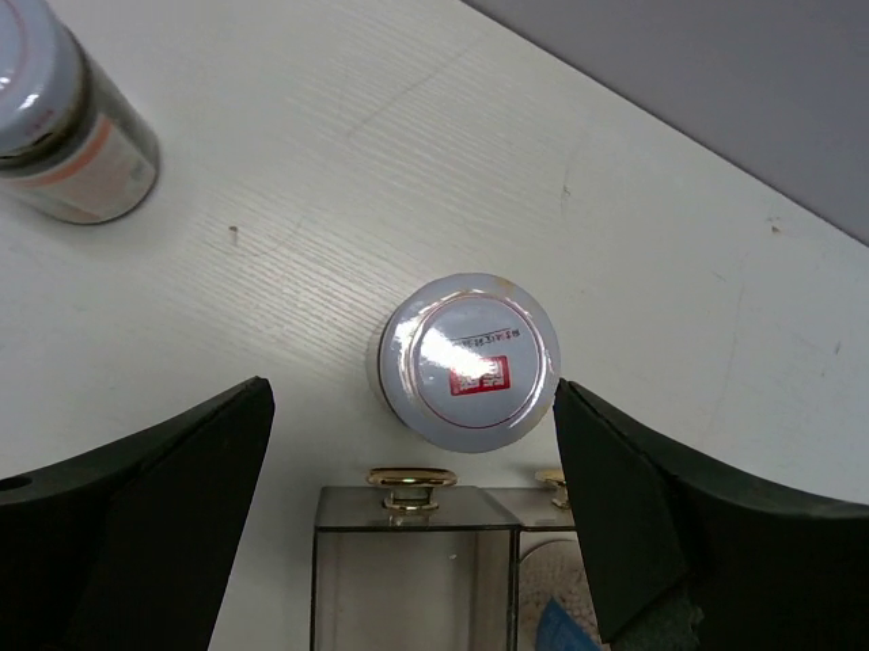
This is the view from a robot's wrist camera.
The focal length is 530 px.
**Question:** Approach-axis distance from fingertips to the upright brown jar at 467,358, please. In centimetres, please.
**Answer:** 2.4 cm.

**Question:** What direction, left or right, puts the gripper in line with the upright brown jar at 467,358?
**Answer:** Right.

